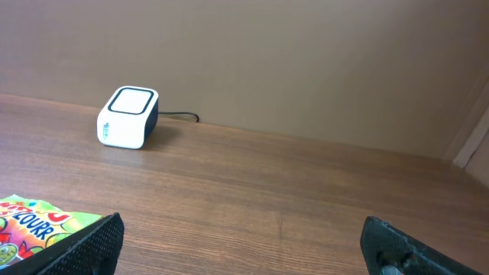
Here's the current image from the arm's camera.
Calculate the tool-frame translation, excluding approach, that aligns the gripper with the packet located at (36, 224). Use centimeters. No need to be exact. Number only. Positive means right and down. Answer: [-21, 11]
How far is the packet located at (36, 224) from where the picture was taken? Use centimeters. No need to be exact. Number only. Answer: 25
